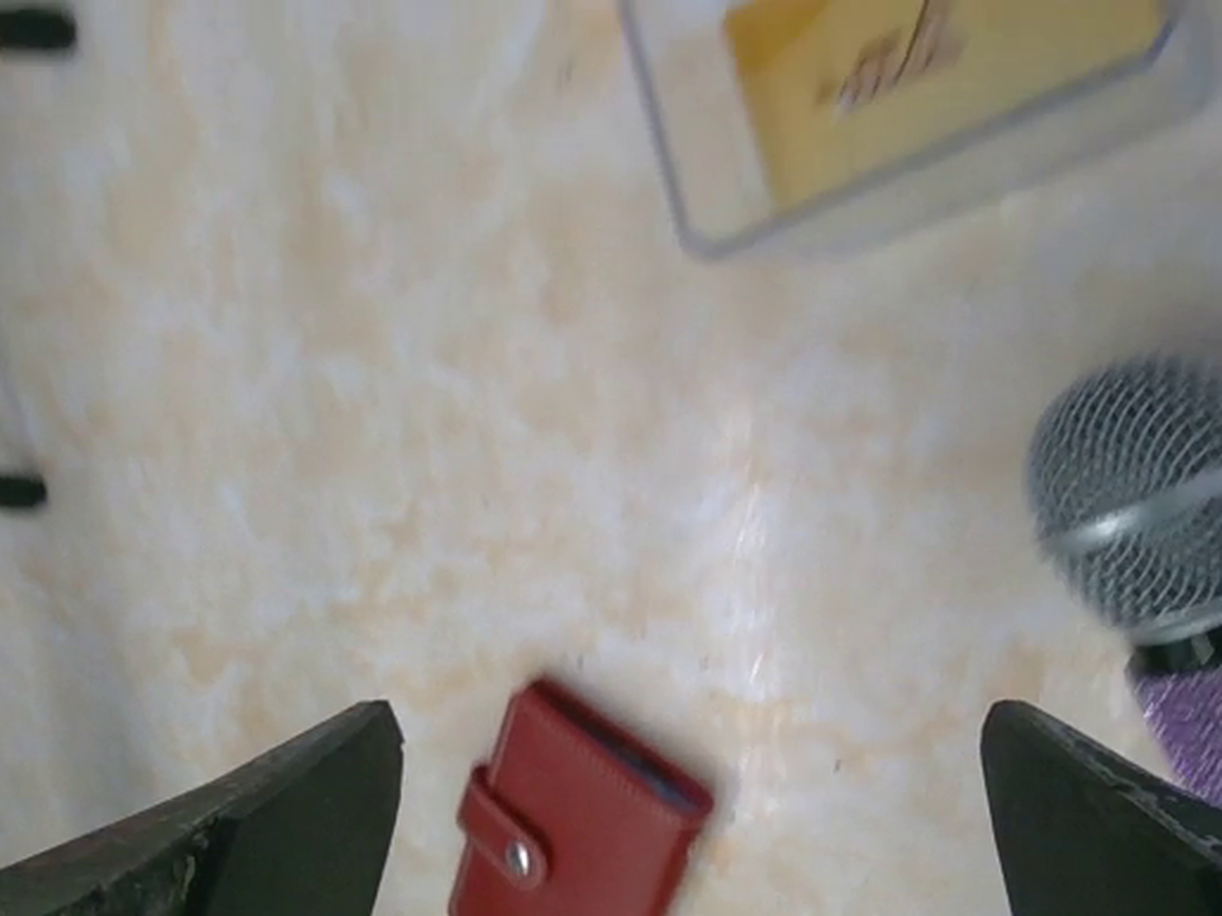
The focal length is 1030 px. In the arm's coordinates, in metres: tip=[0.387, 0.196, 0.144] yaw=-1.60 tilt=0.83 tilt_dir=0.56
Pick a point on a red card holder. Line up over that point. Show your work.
Red card holder: at (580, 808)
Where the gripper would land: (965, 567)
Offset right in the picture ≈ -0.114 m
Offset up in the picture ≈ -0.087 m
Picture right, in the arm's axes = (cos(yaw), sin(yaw)) = (cos(-1.60), sin(-1.60)) = (-0.029, -1.000)
Picture up, in the arm's axes = (-sin(yaw), cos(yaw)) = (1.000, -0.029)
Move = offset right × picture right + offset up × picture up = -0.114 × (-0.029, -1.000) + (-0.087) × (1.000, -0.029) = (-0.084, 0.117) m
Target = tip + move = (0.387, 0.196) + (-0.084, 0.117) = (0.303, 0.313) m
Distance to move = √((-0.084)² + 0.117²) = 0.144 m
Lined up already (within 0.02 m)? 0.144 ≥ 0.02, so no
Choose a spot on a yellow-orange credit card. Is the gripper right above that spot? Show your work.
Yellow-orange credit card: at (874, 77)
Where the gripper would land: (965, 567)
Offset right in the picture ≈ -0.024 m
Offset up in the picture ≈ 0.115 m
Picture right, in the arm's axes = (cos(yaw), sin(yaw)) = (cos(-1.60), sin(-1.60)) = (-0.029, -1.000)
Picture up, in the arm's axes = (-sin(yaw), cos(yaw)) = (1.000, -0.029)
Move = offset right × picture right + offset up × picture up = -0.024 × (-0.029, -1.000) + 0.115 × (1.000, -0.029) = (0.116, 0.021) m
Target = tip + move = (0.387, 0.196) + (0.116, 0.021) = (0.503, 0.217) m
Distance to move = √(0.116² + 0.021²) = 0.118 m
Lined up (within 0.02 m)? 0.118 ≥ 0.02, so no
